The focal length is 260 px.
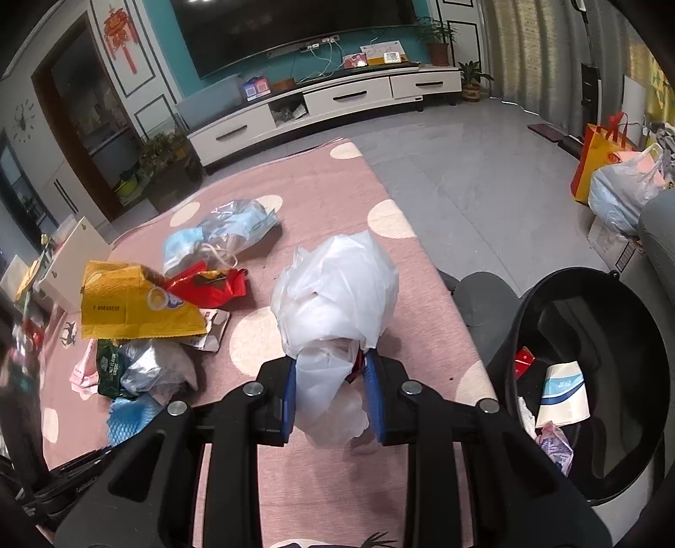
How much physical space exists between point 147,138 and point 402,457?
8.033 ft

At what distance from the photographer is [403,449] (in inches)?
5.39

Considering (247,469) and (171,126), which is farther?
(171,126)

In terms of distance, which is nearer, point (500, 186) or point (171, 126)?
point (500, 186)

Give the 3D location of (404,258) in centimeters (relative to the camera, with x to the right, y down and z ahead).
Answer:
(6.4, -1.4, 23.6)

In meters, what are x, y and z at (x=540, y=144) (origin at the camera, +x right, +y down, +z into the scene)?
(1.252, -0.788, 1.058)

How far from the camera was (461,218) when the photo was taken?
819 millimetres

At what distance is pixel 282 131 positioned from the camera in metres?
1.557

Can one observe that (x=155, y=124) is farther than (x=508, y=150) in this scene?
Yes

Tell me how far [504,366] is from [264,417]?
167 millimetres

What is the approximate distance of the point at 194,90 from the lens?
1375 mm

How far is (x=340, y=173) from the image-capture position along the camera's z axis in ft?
1.185

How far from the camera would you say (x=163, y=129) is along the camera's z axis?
150.7cm

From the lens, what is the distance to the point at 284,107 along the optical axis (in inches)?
58.34

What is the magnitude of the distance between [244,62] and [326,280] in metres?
2.054

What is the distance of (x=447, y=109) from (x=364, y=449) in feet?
6.994

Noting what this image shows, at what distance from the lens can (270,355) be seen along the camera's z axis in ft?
0.671

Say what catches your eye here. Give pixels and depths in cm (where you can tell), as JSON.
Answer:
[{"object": "red foil wrapper", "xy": [211, 287], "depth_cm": 21.9}, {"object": "yellow crisp bag", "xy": [135, 304], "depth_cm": 15.2}, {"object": "pink polka-dot rug", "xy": [321, 198], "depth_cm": 32.9}, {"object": "crumpled white plastic bag", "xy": [338, 291], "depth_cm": 9.2}, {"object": "round black trash bin", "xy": [591, 380]}]
